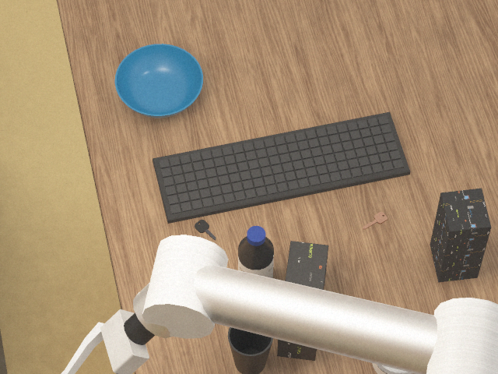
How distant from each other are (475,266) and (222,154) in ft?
1.60

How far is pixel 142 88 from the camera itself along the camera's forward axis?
2863 mm

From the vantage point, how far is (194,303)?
2.15 metres

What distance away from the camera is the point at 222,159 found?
9.084 ft

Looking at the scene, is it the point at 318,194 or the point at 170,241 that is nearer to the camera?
the point at 170,241

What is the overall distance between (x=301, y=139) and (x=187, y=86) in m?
0.24

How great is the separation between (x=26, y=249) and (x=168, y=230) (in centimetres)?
92.9

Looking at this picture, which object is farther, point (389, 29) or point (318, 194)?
point (389, 29)

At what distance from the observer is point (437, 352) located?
1.96 metres

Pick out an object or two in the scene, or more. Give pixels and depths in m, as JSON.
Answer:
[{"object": "cup", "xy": [249, 351], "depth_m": 2.589}]

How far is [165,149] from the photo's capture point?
9.184 feet

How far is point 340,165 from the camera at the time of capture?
2763mm

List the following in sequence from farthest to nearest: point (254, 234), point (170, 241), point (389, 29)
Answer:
point (389, 29) → point (254, 234) → point (170, 241)

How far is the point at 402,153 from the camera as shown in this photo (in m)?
2.78

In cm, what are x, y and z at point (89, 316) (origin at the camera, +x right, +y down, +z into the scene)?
(-35.0, 28.5, 347.7)

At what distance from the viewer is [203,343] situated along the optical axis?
260.1 cm

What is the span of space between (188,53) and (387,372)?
27.74 inches

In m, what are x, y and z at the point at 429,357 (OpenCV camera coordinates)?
(0.226, 0.213, 1.979)
